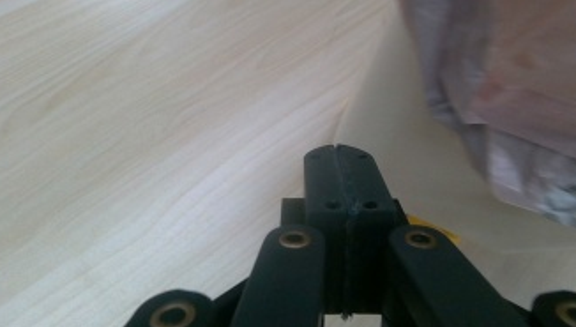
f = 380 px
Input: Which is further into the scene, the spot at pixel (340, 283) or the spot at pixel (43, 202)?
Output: The spot at pixel (43, 202)
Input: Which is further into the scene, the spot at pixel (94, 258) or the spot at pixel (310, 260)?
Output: The spot at pixel (94, 258)
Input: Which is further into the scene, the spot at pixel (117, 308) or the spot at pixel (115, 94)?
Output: The spot at pixel (115, 94)
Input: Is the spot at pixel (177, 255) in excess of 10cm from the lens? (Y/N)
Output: Y
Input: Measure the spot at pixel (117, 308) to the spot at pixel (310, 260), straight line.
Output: About 23.6cm
